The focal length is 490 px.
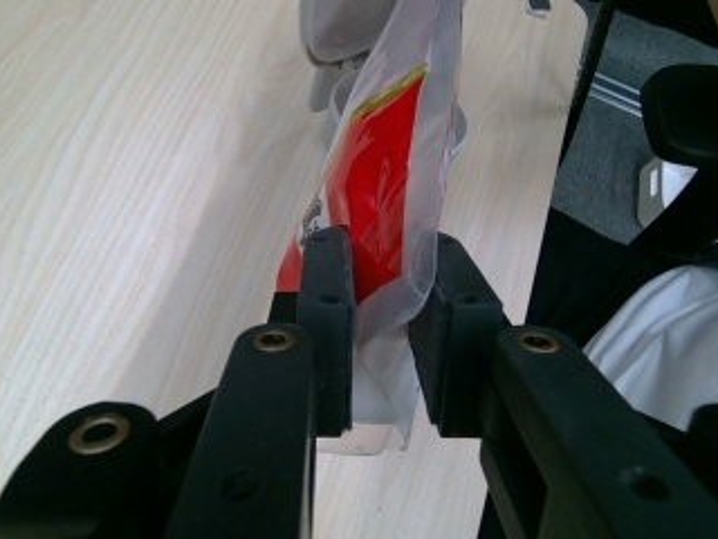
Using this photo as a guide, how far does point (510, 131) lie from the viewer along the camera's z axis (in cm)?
42.4

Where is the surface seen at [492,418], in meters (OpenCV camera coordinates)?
(0.023, 0.025, 0.083)

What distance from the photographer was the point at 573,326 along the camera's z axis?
0.457 metres

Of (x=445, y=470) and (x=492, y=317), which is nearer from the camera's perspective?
(x=492, y=317)

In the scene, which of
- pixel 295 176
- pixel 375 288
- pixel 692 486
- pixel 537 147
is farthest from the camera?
pixel 537 147

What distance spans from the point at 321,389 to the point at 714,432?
58 millimetres

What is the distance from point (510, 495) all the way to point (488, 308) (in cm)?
2.9

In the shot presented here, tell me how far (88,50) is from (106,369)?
25.2 cm

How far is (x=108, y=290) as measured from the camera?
0.322 m

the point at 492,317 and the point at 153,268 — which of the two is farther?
the point at 153,268

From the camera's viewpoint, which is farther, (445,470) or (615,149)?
(615,149)

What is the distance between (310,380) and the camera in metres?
0.070

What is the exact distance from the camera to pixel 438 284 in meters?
0.093

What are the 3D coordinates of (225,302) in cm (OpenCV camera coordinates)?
(-9.2, 2.2, 33.5)

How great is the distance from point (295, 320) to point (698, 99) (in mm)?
441

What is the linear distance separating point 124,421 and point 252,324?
0.276 meters

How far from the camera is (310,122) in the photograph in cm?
39.1

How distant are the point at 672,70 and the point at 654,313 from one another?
20.3 centimetres

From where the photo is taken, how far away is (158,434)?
0.062 meters

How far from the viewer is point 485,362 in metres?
0.086

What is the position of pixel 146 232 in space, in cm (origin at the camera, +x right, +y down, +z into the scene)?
(-15.0, -2.6, 34.0)

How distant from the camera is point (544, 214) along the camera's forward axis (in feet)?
1.324

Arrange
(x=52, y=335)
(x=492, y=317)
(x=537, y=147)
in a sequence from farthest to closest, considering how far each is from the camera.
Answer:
(x=537, y=147)
(x=52, y=335)
(x=492, y=317)
